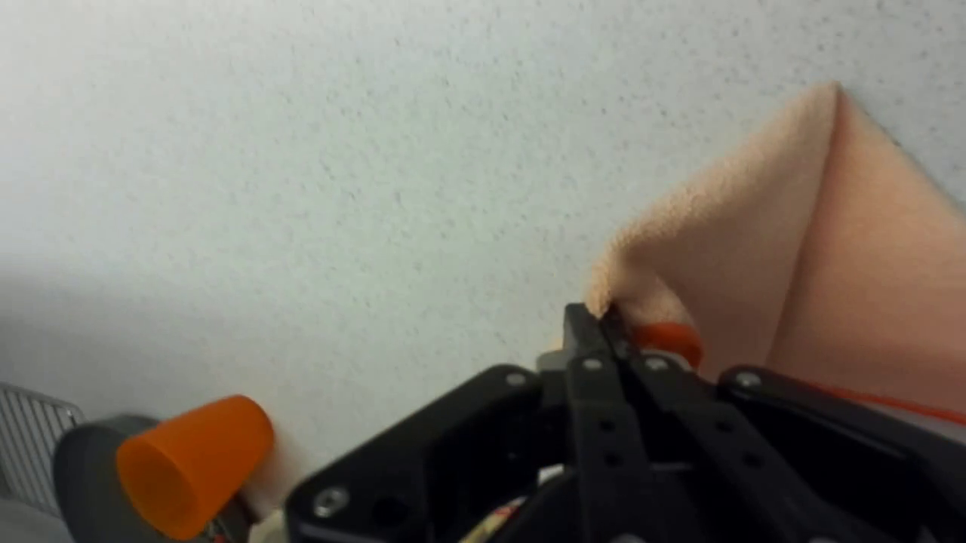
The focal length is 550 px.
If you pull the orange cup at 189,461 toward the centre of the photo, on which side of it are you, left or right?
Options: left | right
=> right
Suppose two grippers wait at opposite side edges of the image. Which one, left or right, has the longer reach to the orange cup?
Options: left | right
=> right
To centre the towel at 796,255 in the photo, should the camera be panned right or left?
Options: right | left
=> right
